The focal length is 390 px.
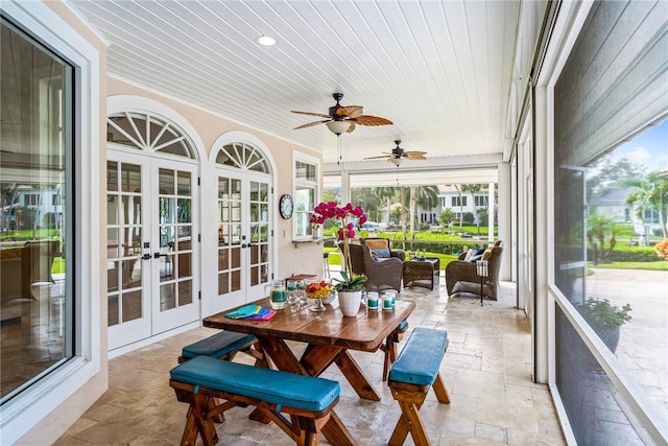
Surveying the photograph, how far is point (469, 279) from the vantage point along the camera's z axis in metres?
6.25

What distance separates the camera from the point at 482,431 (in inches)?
91.4

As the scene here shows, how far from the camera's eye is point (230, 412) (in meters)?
2.57

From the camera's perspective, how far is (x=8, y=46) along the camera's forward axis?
200 centimetres

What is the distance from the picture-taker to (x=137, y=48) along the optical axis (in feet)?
10.3

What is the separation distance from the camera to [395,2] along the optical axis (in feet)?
8.11

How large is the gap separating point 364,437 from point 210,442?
876 mm

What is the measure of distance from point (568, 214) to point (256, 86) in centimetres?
312

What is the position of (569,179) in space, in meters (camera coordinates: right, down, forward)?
(1.31, -0.24, 2.15)

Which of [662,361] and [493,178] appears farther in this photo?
[493,178]

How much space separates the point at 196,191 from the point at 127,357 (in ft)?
6.45

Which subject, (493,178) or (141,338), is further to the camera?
(493,178)

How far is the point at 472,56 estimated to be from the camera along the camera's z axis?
3.30m

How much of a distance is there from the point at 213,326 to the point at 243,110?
325cm

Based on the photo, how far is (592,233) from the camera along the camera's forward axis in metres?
1.63

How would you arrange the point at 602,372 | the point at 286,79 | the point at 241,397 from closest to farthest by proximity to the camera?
the point at 602,372 → the point at 241,397 → the point at 286,79

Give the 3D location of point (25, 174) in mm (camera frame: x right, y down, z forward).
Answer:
(-1755, -273, 2201)

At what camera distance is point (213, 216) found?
4914 millimetres

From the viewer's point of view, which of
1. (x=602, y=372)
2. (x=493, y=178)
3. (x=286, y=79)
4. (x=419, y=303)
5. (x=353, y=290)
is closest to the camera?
(x=602, y=372)

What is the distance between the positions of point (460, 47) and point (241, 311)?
2.63m

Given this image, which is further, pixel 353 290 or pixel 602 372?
pixel 353 290

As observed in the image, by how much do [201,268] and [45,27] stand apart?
3027 millimetres

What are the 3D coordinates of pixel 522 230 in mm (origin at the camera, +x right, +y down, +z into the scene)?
(2682, 104, 5508)
